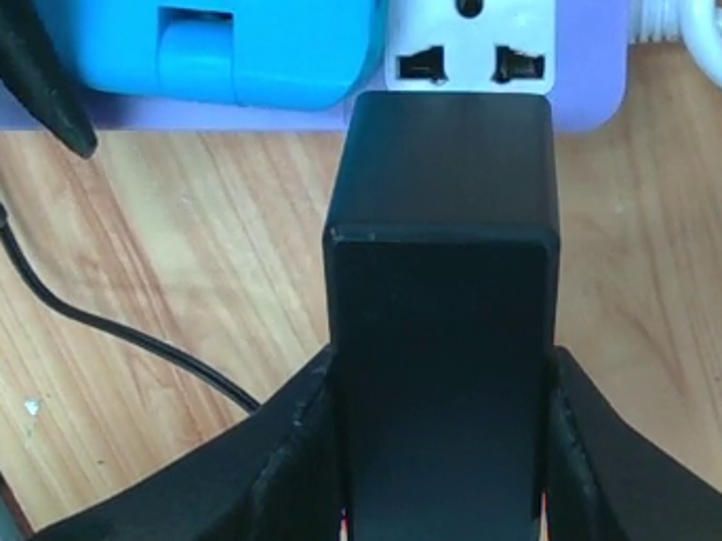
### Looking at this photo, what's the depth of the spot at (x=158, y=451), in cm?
approx. 26 cm

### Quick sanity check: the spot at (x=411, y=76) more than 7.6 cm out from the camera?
yes

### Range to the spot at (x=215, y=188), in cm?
approx. 23 cm

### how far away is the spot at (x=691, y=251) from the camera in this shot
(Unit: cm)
approx. 21 cm

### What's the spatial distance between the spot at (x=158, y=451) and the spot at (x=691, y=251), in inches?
approx. 6 in

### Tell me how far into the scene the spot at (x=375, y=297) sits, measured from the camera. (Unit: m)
approx. 0.12 m

